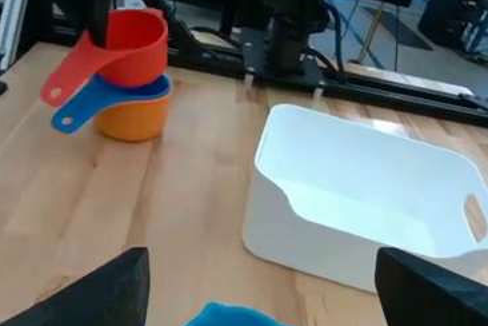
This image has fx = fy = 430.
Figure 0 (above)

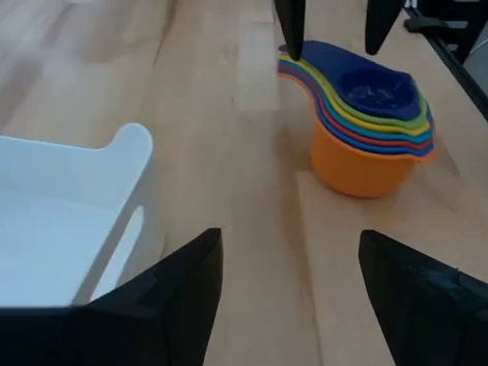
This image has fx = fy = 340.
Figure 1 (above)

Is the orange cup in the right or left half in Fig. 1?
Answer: right
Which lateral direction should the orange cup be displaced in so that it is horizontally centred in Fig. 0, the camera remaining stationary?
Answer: right
